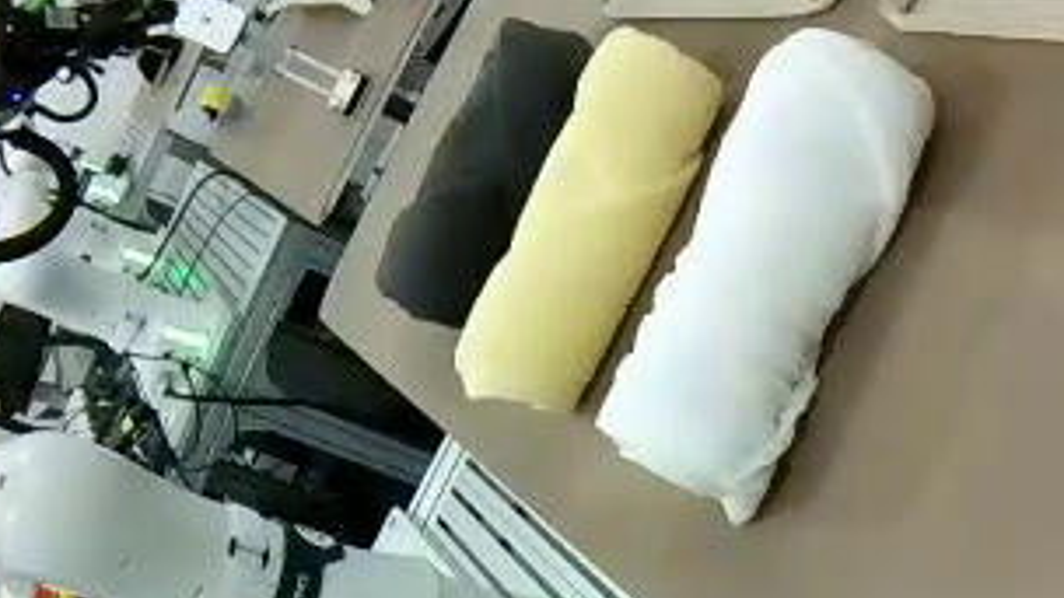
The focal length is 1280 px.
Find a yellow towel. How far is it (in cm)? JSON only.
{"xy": [617, 169], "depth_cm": 67.6}
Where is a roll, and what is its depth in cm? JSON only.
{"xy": [813, 166], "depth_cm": 52.3}
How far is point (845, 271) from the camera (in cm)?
53.8
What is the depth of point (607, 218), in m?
0.68
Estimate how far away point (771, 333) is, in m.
0.53
